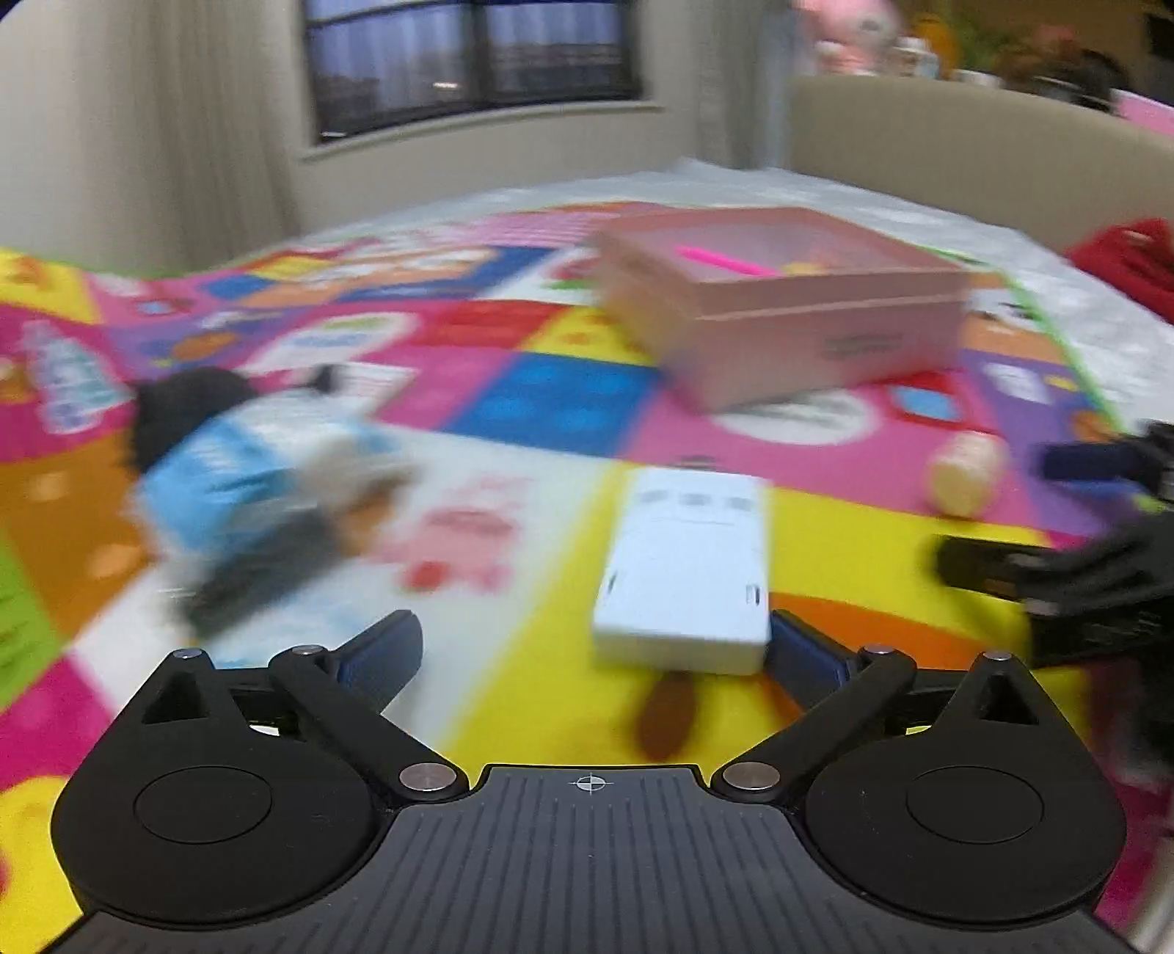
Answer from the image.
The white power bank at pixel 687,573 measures 2 in across.
